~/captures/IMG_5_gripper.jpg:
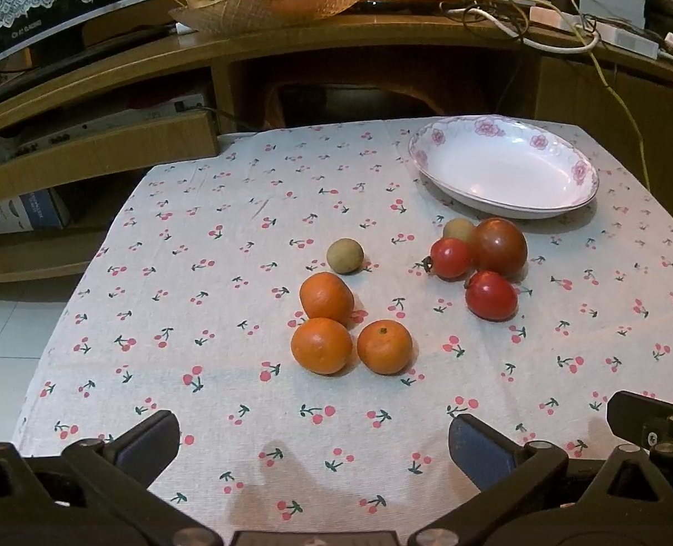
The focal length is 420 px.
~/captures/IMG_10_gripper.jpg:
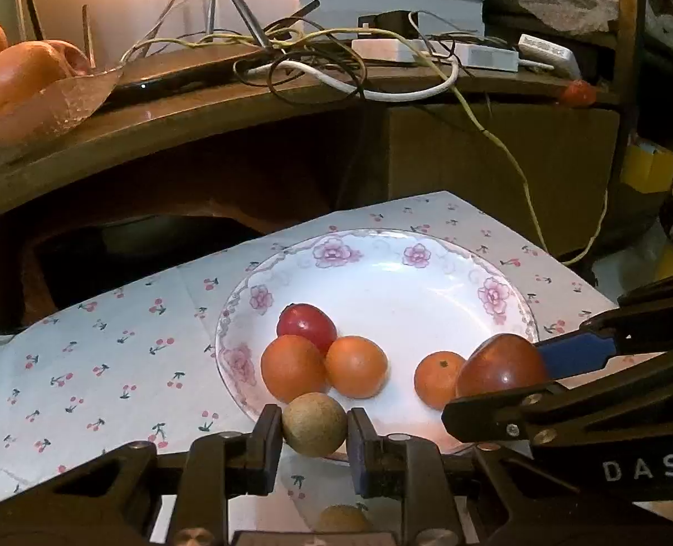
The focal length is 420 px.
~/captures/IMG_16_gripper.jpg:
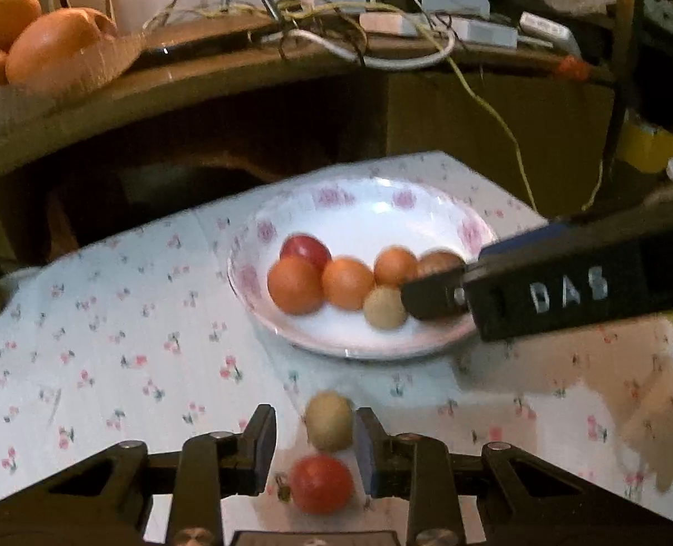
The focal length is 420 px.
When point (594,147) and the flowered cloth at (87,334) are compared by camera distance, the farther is point (594,147).
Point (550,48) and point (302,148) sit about 48 centimeters from each other.
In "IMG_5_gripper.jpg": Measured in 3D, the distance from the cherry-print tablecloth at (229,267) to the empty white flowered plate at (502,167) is 28 centimeters.
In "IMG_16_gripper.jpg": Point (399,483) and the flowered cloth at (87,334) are 25 centimeters apart.
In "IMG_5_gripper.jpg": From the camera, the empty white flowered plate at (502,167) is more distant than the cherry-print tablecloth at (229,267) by 7 centimeters.
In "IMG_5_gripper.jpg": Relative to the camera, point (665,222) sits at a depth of 32 centimeters.
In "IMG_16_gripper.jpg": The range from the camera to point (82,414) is 20 centimeters.
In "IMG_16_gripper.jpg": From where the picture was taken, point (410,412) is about 21 centimeters away.
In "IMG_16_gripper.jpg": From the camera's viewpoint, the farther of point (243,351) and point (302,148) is point (302,148).
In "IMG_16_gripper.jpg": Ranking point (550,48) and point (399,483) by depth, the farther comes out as point (550,48).
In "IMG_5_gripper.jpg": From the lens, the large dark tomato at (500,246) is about 26 centimeters away.
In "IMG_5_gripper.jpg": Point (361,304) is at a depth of 27 centimeters.
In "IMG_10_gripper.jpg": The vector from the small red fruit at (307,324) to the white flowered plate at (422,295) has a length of 9 centimeters.
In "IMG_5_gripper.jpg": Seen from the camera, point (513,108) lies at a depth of 54 centimeters.
